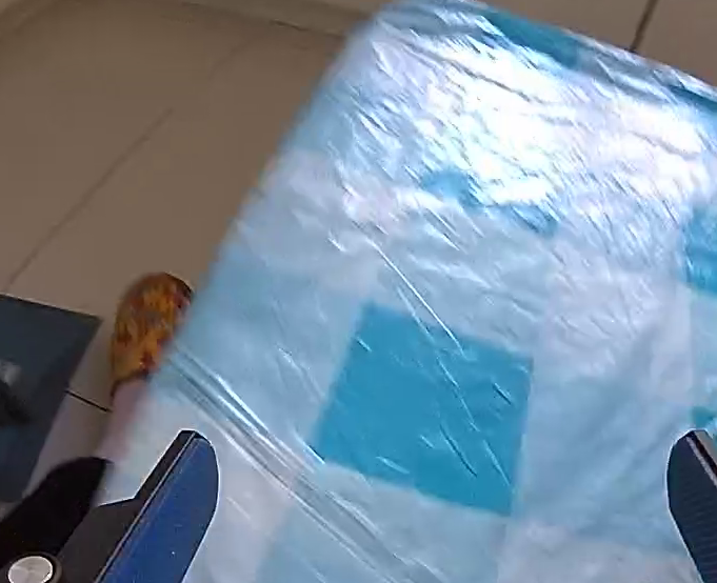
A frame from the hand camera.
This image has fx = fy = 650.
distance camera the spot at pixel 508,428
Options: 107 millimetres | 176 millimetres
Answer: 176 millimetres
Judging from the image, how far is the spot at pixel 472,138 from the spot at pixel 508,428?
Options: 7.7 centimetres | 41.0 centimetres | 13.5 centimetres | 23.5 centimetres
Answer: 13.5 centimetres
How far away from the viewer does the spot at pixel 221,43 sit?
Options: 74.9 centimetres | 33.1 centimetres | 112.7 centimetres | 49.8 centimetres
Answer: 112.7 centimetres
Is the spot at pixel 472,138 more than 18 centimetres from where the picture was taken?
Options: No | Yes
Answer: Yes
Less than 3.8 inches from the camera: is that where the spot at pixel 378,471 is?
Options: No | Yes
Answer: No
